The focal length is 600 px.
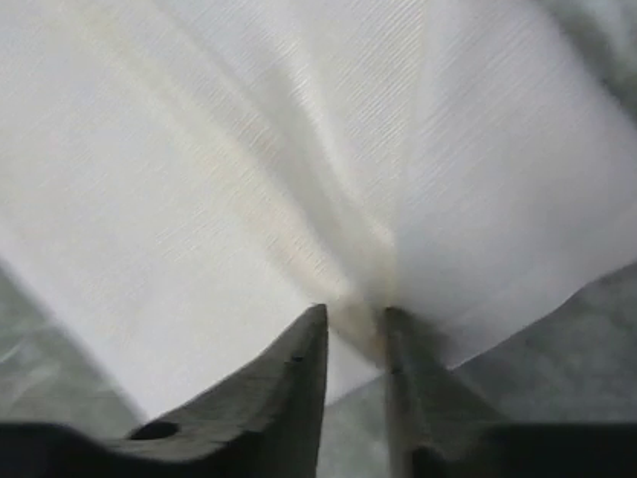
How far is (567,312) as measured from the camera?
14.9 centimetres

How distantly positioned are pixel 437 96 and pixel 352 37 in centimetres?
2.4

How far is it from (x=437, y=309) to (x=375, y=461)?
0.072 meters

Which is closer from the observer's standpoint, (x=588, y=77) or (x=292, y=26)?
(x=588, y=77)

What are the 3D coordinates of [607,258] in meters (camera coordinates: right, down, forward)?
(0.065, 0.004, 0.129)

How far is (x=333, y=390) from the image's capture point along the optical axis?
181mm

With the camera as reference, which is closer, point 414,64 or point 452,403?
point 452,403

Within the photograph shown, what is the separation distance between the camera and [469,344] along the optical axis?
154 mm

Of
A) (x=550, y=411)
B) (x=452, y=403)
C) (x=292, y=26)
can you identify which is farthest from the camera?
(x=550, y=411)

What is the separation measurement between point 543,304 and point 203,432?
0.308 feet

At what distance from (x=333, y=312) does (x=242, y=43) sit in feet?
0.241

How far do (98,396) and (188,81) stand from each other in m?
0.133

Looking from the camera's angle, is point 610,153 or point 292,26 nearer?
point 610,153

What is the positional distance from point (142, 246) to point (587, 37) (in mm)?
137

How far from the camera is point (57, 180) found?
19.5 centimetres

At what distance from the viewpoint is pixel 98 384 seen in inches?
9.08

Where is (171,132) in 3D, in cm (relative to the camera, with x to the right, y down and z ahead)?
(-4.0, -2.9, 17.0)

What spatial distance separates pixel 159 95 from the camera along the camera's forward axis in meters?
0.167

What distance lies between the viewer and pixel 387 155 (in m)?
0.142

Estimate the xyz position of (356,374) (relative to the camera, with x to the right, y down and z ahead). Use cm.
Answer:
(1.1, 3.9, 17.3)

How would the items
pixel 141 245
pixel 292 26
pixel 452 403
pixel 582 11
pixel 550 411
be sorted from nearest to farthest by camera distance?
pixel 452 403
pixel 582 11
pixel 292 26
pixel 550 411
pixel 141 245

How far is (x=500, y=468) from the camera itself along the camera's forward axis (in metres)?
0.031

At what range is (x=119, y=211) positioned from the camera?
0.621 ft
